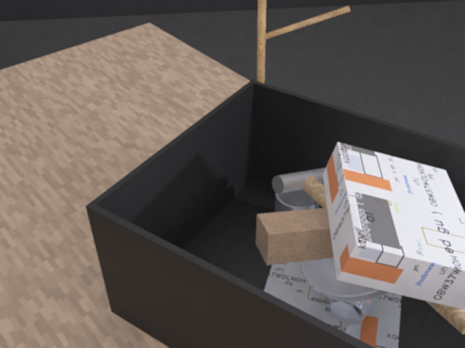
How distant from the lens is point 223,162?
38.56 inches

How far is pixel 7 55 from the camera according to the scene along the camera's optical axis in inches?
116.09

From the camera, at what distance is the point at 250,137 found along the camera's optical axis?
1.033 m

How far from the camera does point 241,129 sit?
0.994 metres

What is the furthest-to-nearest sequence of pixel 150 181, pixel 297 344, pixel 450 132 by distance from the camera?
pixel 450 132 → pixel 150 181 → pixel 297 344

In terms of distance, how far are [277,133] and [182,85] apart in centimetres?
48.4

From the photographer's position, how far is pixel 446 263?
2.057 feet

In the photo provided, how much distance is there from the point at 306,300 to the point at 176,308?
0.769 ft

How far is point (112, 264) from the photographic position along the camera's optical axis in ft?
2.538

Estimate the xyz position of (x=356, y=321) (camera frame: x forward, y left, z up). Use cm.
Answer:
(81.2, -18.1, -21.6)

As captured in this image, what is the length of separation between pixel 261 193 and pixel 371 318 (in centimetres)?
33.3

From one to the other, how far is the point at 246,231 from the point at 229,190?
0.299ft

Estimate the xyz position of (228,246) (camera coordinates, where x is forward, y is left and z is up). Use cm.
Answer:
(96.3, 0.7, -12.6)

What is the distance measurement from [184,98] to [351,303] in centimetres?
73.0

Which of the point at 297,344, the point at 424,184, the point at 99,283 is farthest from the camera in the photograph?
the point at 99,283

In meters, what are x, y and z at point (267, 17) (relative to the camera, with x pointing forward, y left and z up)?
(3.273, -0.207, 0.920)

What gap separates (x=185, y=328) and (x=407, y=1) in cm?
315.6

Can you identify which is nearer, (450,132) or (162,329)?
(162,329)

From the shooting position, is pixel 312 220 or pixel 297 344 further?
pixel 312 220

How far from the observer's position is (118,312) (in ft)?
2.785

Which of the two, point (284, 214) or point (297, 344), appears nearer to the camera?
point (297, 344)

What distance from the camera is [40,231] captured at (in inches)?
39.59

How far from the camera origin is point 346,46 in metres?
2.957
